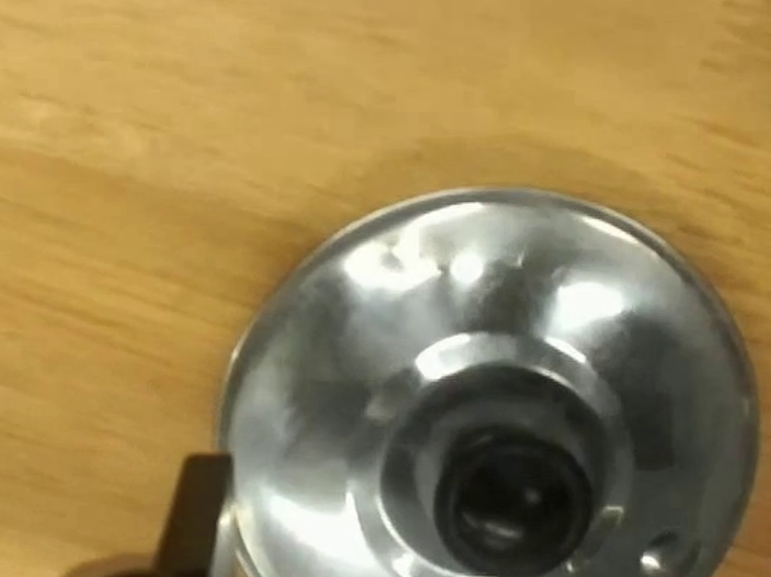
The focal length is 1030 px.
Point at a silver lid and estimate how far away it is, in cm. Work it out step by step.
Location: (488, 424)
Edges: (219, 440), (756, 440)
Span in pixels = 756 - 219 = 537 px
Actual span: about 9.1 cm
Distance from the camera = focal length * actual span / span in pixels = 1030 * 9.1 / 537 = 17.5 cm
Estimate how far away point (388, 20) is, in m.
0.17
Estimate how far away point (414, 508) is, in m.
0.17
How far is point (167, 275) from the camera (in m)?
0.18
